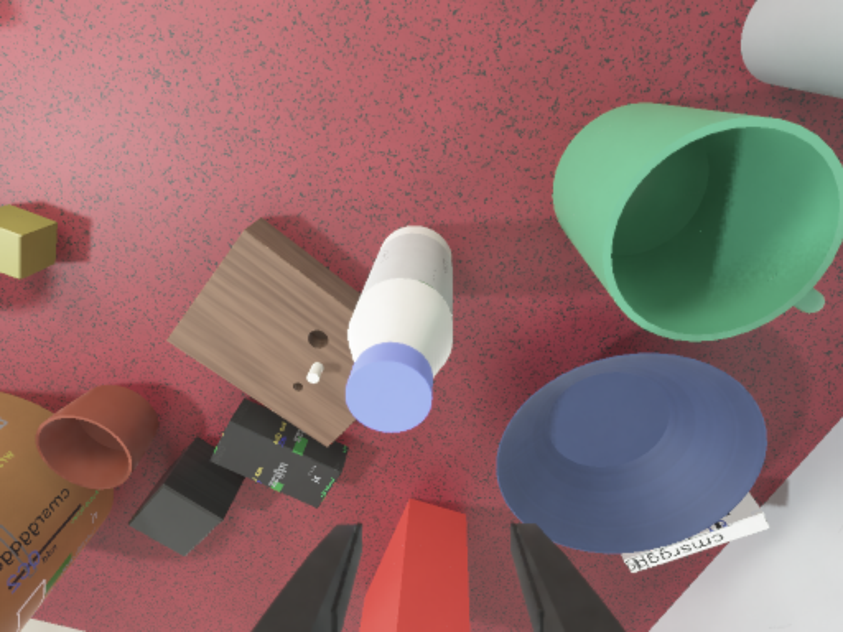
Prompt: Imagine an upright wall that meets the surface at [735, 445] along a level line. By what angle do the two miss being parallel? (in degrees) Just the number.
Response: 42

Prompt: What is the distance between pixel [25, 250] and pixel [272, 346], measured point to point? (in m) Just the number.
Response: 0.15

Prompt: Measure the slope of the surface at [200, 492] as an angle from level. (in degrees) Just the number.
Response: 90

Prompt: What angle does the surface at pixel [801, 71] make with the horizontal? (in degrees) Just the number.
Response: 85

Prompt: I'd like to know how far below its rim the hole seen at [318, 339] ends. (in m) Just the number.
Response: 0.01

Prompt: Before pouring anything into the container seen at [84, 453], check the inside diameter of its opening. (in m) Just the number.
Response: 0.06

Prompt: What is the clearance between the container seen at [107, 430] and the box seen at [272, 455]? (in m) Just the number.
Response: 0.05

